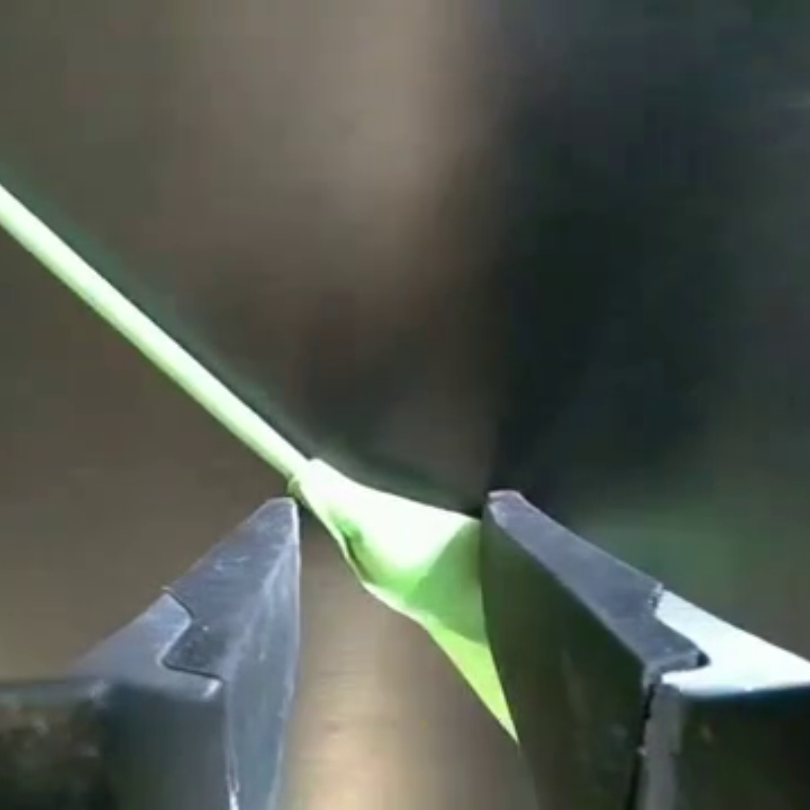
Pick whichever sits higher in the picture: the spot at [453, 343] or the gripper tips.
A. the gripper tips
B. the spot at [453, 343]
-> B
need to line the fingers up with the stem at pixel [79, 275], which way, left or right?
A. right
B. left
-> B
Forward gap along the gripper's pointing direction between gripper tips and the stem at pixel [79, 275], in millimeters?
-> 8 mm
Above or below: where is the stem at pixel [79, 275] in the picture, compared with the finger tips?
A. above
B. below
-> A
